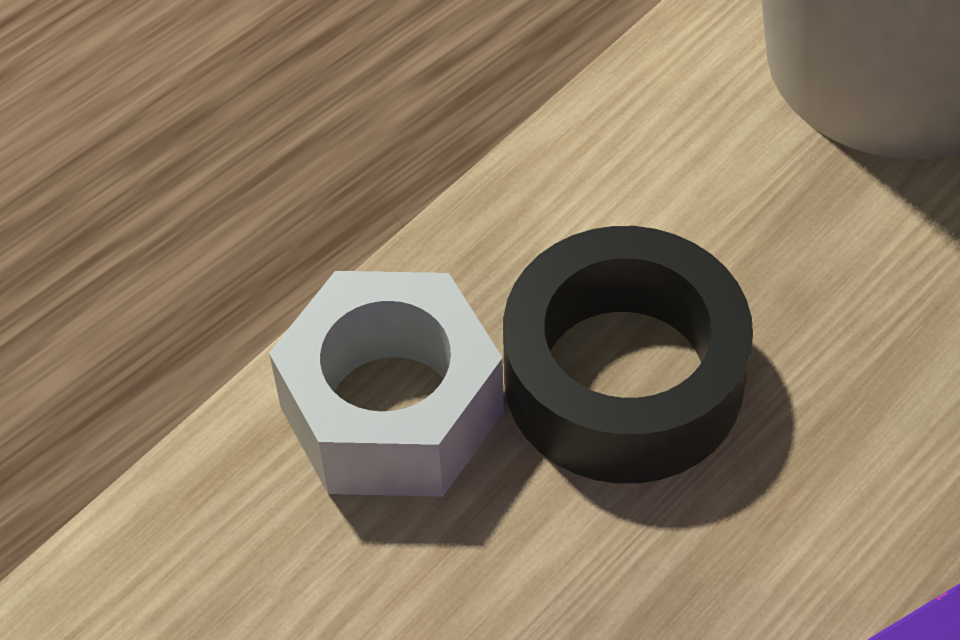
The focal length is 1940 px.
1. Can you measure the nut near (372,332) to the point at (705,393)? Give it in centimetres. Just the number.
6.7
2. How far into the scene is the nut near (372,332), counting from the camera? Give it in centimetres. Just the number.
38.2
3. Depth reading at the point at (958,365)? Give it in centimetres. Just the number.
38.7
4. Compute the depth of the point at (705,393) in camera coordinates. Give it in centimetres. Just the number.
36.2
